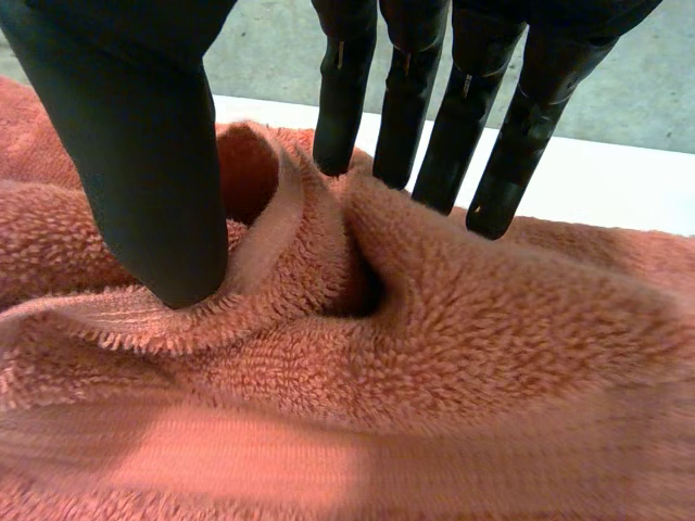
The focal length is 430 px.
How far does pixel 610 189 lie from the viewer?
37.1cm

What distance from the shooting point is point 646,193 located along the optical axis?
14.30 inches

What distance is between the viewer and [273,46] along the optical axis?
67.3cm

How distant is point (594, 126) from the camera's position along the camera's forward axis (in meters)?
0.520

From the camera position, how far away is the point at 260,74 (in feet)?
2.312

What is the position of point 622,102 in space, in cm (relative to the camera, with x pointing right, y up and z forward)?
(32.7, 18.1, 49.7)

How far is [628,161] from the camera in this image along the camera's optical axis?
439 millimetres

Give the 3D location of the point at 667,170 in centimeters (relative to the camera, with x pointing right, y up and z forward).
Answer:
(31.8, 8.5, 41.6)

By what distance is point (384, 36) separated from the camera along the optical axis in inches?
23.14

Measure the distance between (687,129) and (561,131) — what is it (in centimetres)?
12.8

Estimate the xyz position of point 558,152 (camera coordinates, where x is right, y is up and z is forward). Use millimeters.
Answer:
(228, 111, 451)

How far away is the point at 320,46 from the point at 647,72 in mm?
423

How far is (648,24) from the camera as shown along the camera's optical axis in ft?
1.500

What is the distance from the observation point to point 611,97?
0.500 meters
